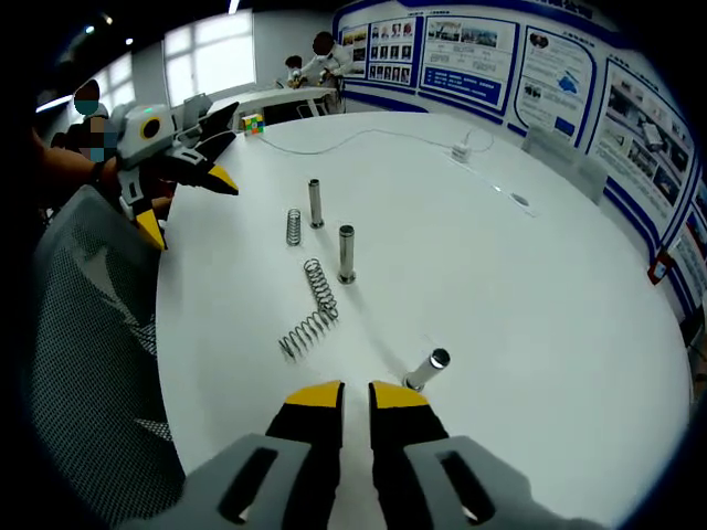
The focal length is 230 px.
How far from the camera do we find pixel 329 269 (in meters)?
0.223

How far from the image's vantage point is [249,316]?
186mm

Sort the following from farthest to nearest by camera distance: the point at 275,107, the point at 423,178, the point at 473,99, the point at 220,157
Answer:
the point at 275,107, the point at 473,99, the point at 220,157, the point at 423,178

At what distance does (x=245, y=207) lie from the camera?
11.52 inches

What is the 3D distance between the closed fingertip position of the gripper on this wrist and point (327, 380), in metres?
0.043

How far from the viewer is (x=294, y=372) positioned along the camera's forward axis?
15.8 cm

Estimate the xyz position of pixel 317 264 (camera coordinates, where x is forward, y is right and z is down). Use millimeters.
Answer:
(209, -36, -8)

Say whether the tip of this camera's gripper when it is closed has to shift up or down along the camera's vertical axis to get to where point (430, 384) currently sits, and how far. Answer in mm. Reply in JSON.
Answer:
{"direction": "down", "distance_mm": 21}

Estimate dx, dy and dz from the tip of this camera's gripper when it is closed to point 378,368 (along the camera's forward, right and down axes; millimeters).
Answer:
(38, 11, 8)

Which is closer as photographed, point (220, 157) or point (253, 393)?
point (253, 393)

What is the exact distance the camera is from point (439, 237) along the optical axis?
0.262 m

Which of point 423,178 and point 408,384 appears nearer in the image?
point 408,384

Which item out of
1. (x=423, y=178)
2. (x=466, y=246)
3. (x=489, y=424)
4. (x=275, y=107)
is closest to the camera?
(x=489, y=424)

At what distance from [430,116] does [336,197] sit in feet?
2.785

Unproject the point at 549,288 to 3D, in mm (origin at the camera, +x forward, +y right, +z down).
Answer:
(219, 240, 19)

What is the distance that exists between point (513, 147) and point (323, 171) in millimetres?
841

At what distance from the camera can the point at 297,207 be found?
0.956 ft

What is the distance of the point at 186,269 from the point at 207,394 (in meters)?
0.149

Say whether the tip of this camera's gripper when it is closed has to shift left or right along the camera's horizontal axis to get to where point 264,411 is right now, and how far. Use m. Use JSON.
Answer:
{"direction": "left", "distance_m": 0.070}

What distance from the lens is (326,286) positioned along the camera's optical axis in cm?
20.8

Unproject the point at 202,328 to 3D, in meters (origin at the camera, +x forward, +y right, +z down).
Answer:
(0.173, -0.139, 0.049)

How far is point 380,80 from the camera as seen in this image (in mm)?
2481

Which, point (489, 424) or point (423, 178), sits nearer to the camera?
point (489, 424)

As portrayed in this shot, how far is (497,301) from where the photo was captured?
0.675 feet

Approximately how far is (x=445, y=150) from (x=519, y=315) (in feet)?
1.490

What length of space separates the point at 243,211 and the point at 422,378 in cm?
29.2

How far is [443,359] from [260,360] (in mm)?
132
